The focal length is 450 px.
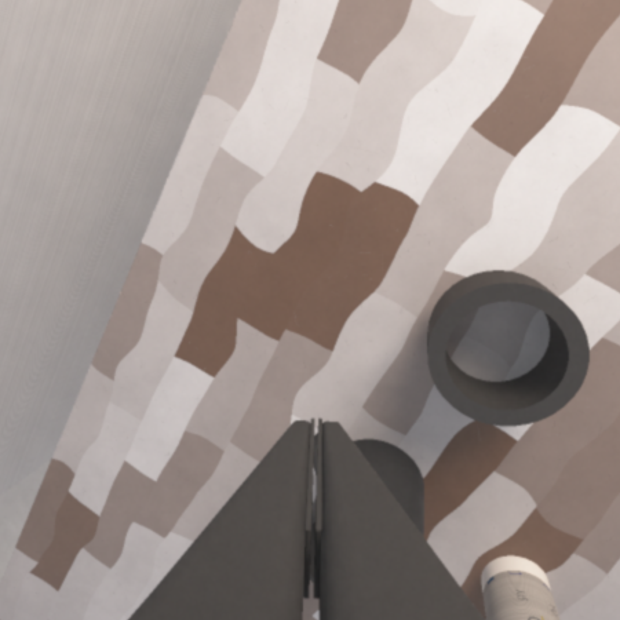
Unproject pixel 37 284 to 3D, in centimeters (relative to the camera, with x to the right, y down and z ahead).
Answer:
(-39.5, -3.8, 66.4)

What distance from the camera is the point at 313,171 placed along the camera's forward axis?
0.342 m

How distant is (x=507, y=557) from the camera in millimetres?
382

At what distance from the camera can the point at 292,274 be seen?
0.367 m

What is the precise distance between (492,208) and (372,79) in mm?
126

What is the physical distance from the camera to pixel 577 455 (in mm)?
347

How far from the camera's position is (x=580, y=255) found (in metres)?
0.310

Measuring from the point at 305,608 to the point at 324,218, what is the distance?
38.0 centimetres

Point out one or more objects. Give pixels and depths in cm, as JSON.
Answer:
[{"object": "bottle", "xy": [527, 619], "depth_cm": 32.7}]

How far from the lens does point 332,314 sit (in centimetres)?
36.7

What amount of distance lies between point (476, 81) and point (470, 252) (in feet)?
0.383

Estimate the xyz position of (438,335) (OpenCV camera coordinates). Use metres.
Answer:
(0.087, 0.017, 0.301)

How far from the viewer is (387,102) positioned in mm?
316

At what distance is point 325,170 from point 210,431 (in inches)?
10.23

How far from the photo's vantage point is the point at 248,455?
1.388ft
